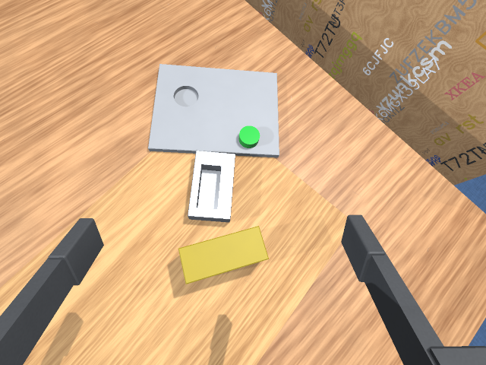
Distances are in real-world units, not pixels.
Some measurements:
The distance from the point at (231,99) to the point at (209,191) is 115 millimeters.
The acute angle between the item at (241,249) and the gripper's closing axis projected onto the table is 15 deg.
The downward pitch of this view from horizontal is 71 deg.
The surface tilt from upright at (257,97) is 90 deg.
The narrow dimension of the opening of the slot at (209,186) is 21 millimeters.
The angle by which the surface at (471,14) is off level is 90 deg.
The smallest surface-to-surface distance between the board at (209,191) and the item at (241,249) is 16 millimeters.
